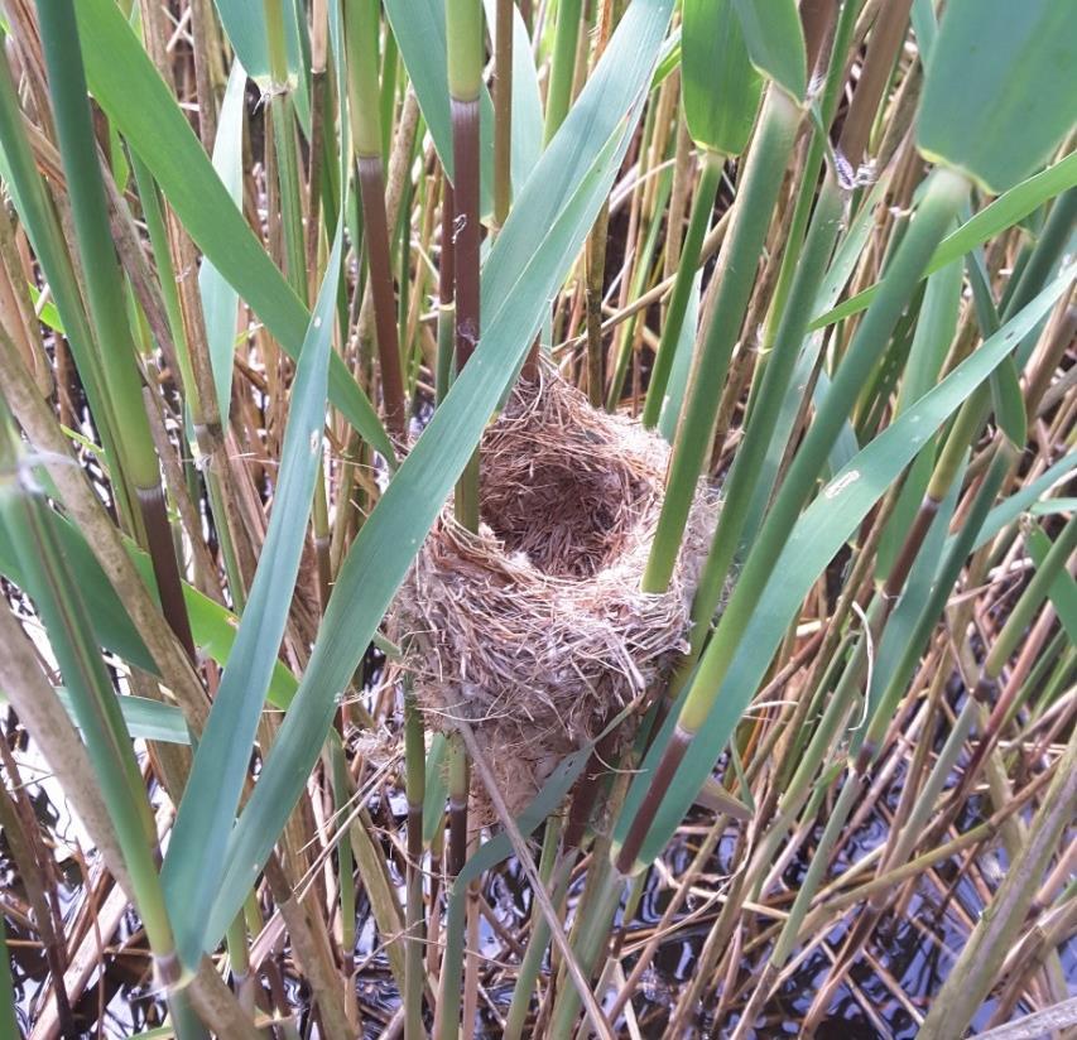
[request] Could you tell me how long the nest cup @ (551, 585) is in the real world?
[reply] 0.109 metres
[request] Judging by the image, how wide do you think the nest cup @ (551, 585) is?
[reply] 0.075 metres
[request] Work out how far the green reed stem @ (801, 476) is from the camera's viewpoint.
[reply] 0.298 metres
[request] What's the as-the-crow-flies distance from the green reed stem @ (801, 476) to the nest cup @ (551, 585)?
[reply] 0.159 metres
